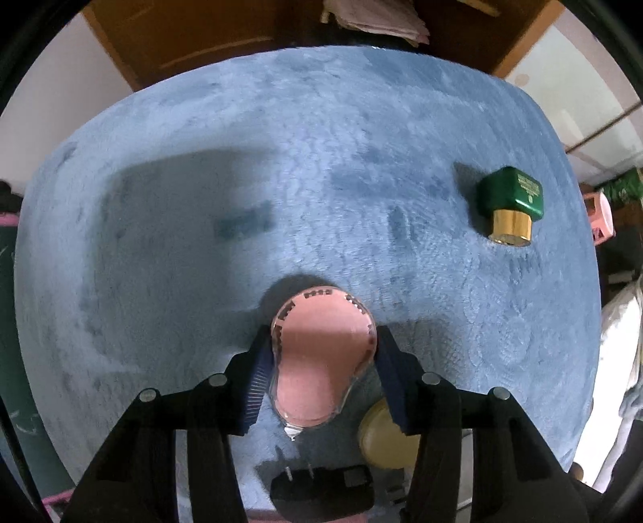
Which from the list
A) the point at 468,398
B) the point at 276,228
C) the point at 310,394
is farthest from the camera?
the point at 276,228

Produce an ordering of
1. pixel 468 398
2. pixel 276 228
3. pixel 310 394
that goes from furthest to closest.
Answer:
pixel 276 228 > pixel 310 394 > pixel 468 398

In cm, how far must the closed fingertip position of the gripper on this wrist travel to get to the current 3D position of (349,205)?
7.1

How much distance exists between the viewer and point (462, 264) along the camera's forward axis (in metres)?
0.133

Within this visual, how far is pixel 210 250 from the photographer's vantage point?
0.409ft

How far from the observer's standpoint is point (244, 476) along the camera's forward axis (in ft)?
0.361

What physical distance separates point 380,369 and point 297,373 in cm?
3.7

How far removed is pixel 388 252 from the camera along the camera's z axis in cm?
13.0

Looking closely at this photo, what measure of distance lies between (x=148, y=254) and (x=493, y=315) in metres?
0.219

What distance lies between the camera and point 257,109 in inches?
5.35

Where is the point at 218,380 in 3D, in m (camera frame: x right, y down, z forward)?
(-0.035, 0.037, 0.071)

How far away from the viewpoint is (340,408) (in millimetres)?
107

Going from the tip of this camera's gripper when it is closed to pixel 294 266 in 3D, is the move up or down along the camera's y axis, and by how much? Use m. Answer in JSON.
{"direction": "up", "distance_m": 0.036}

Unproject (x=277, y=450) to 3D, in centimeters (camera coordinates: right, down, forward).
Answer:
(-2.6, 10.6, 11.4)

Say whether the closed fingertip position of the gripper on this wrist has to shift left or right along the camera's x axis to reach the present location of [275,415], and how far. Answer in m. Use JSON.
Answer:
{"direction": "left", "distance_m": 0.025}

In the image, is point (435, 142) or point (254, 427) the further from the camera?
point (435, 142)

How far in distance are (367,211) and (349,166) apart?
29 millimetres

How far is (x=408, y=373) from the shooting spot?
7.6cm

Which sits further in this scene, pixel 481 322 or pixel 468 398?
pixel 481 322

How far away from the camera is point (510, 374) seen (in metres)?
0.127

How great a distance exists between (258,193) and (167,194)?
6.0cm

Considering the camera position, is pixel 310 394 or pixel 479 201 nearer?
pixel 310 394

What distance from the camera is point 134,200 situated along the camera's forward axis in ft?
0.408

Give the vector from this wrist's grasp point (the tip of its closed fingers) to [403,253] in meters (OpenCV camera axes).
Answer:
(0.045, -0.043, 0.000)

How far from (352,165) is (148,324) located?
0.153 m

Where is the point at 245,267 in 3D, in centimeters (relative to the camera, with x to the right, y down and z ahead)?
(-4.0, -0.1, 12.5)

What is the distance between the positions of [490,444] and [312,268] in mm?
110
